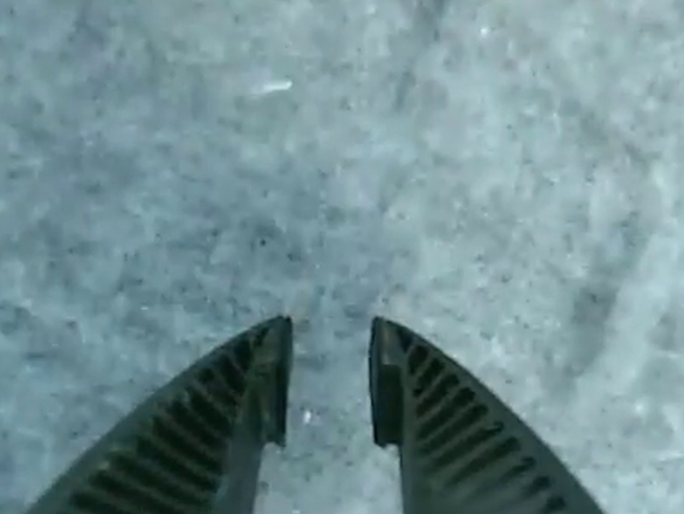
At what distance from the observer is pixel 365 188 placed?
0.137 metres

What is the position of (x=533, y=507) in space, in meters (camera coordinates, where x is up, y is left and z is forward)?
(-0.028, -0.022, 0.089)

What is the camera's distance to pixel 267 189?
0.450 feet

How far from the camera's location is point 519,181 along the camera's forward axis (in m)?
0.138

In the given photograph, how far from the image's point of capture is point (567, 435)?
13.6 centimetres

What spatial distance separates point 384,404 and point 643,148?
0.068 meters

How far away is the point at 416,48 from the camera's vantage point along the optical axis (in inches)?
5.47

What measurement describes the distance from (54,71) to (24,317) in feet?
0.141

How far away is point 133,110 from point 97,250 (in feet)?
0.083

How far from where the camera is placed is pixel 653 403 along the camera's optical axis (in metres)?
0.137

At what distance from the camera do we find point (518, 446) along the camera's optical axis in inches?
3.88

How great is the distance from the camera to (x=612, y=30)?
0.139 meters

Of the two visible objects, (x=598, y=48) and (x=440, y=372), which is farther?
(x=598, y=48)

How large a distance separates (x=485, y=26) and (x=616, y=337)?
0.061 metres

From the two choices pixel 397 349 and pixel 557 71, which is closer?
pixel 397 349

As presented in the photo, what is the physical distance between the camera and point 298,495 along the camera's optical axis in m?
0.135

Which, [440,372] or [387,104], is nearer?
[440,372]

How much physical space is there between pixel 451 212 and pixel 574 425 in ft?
0.140

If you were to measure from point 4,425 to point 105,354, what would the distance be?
0.77 inches

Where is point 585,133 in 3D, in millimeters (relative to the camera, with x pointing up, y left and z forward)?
(23, -44, 138)

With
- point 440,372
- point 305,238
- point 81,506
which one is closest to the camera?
point 81,506

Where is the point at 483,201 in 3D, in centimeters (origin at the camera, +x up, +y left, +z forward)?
(1.0, -2.5, 13.8)

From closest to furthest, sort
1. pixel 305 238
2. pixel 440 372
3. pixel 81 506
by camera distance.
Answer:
pixel 81 506, pixel 440 372, pixel 305 238
